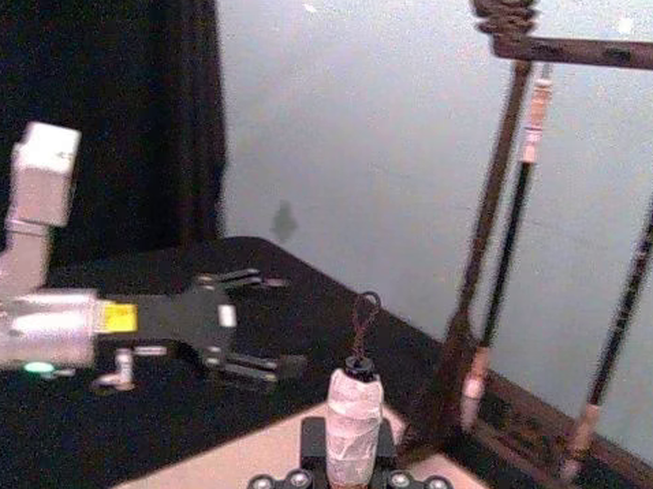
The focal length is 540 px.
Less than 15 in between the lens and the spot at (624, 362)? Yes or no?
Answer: No
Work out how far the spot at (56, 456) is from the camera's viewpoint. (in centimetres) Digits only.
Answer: 43.9
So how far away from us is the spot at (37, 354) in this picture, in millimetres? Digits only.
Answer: 355
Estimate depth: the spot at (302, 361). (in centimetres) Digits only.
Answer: 39.3
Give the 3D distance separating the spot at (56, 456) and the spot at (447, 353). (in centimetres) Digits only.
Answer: 33.4
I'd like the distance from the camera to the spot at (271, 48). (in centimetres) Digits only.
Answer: 83.6
